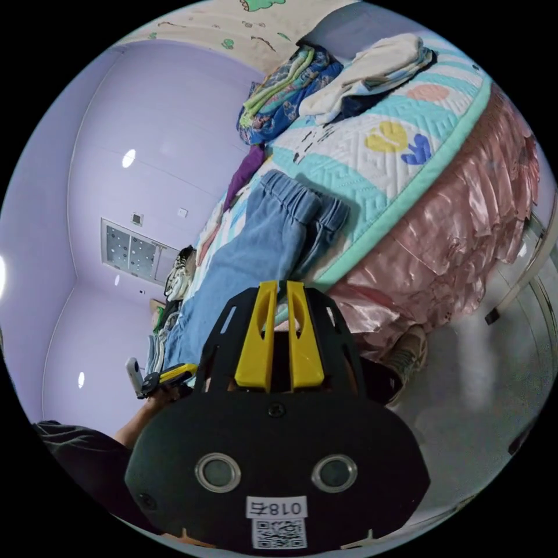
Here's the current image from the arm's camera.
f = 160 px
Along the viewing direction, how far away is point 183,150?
129.4cm
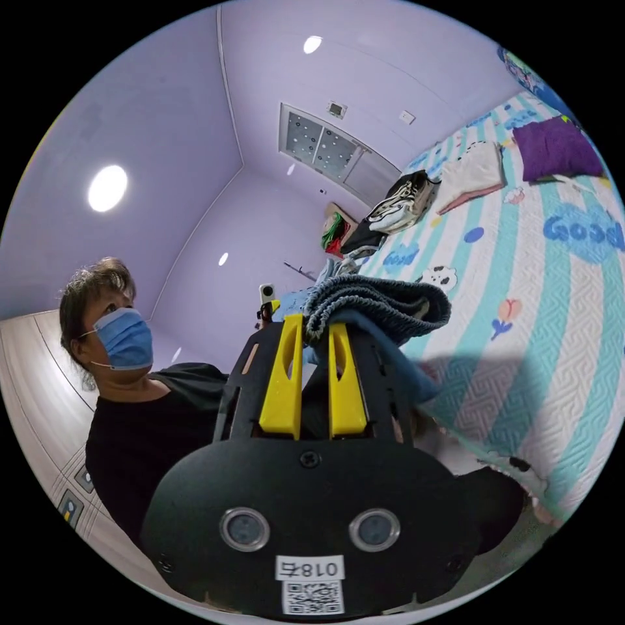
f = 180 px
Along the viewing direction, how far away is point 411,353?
46.3cm
